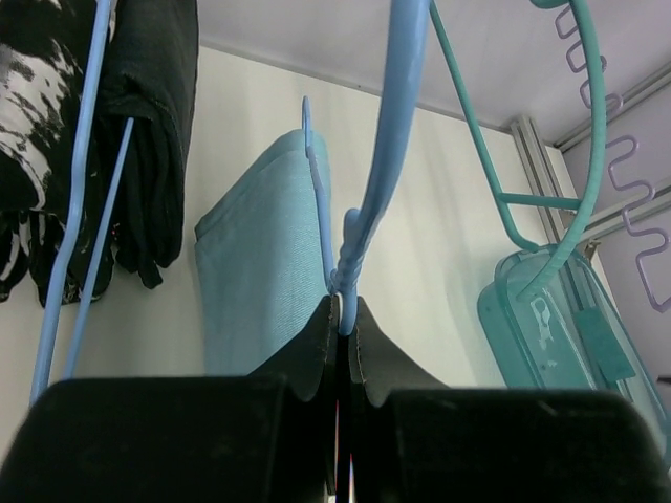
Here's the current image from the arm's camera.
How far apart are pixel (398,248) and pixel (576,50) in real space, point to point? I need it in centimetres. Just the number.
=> 52.1
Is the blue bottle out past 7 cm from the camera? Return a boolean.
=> no blue bottle visible
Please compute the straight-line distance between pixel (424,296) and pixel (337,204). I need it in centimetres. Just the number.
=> 19.2
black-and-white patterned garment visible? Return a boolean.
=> true
